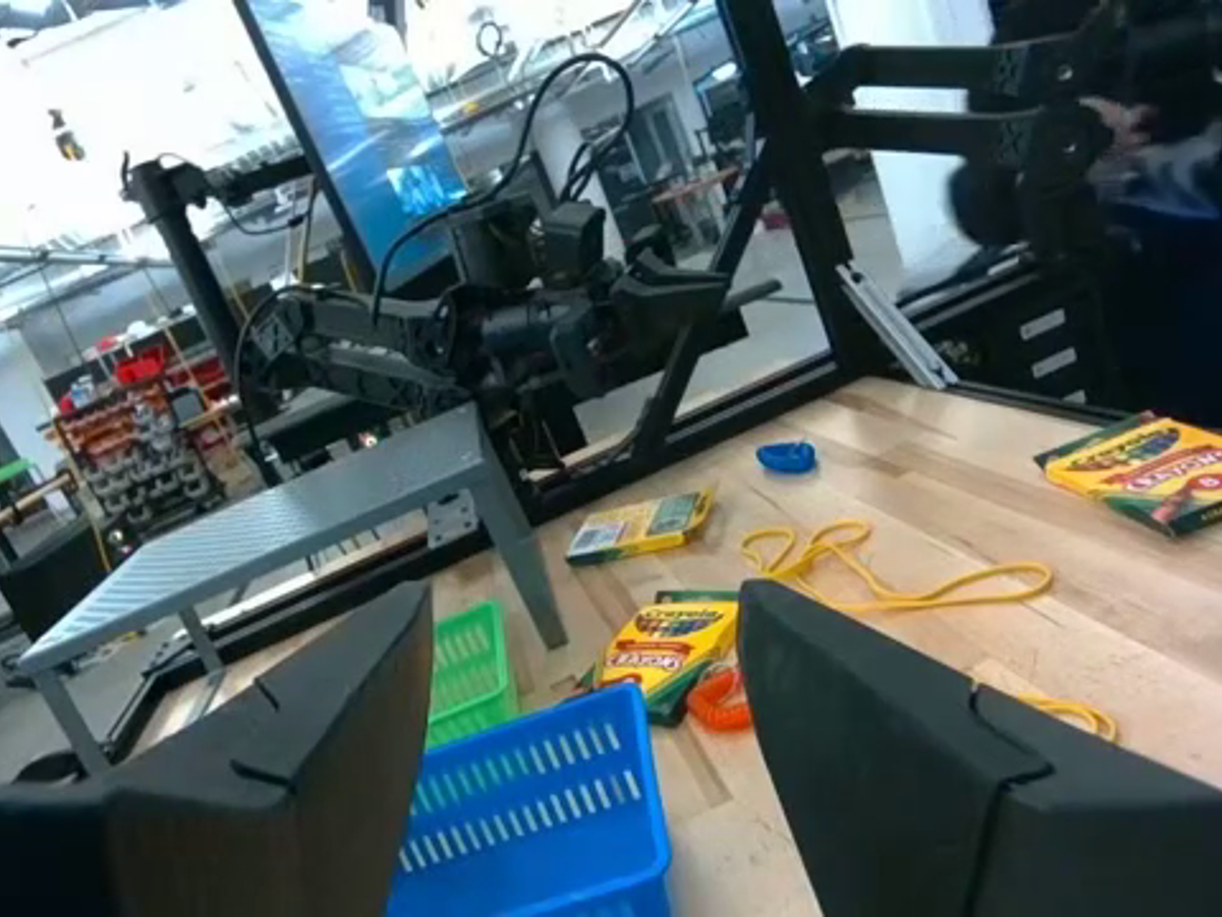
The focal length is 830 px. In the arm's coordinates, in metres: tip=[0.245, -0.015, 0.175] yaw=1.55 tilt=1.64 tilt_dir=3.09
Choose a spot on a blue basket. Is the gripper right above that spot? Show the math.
Blue basket: pixel (546, 780)
Where the gripper would land: below the picture
Offset right in the picture: about -0.072 m
Offset up in the picture: about 0.214 m
Picture right, in the arm's axes = (cos(yaw), sin(yaw)) = (cos(1.55), sin(1.55)) = (0.021, 1.000)
Picture up, in the arm's axes = (-sin(yaw), cos(yaw)) = (-1.000, 0.021)
Move = offset right * picture right + offset up * picture up = -0.072 * (0.021, 1.000) + 0.214 * (-1.000, 0.021) = (-0.216, -0.068) m
Target = tip + move = (0.245, -0.015) + (-0.216, -0.068) = (0.029, -0.083) m
Distance to move = sqrt((-0.216)^2 + (-0.068)^2) = 0.226 m
Lined up (within 0.02 m)? 0.226 >= 0.02, so no
